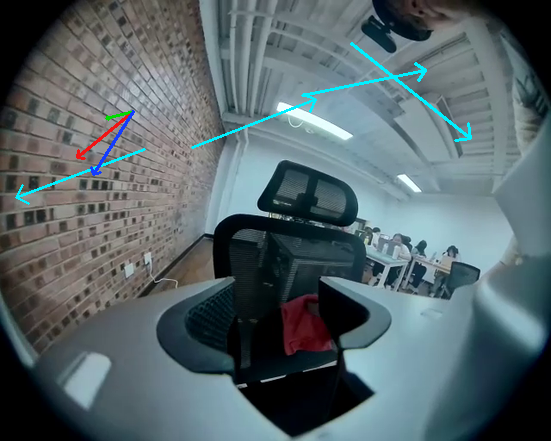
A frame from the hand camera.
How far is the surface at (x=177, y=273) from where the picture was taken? 1.29 metres.
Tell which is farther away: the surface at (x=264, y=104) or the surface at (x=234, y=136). The surface at (x=234, y=136).
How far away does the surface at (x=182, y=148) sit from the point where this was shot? 1.10 metres.
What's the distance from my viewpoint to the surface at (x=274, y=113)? 2.30 metres.
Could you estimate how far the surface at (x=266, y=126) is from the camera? 2.11 metres.
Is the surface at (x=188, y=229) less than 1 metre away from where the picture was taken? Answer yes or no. No.
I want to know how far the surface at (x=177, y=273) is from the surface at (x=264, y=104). 3.13 metres.
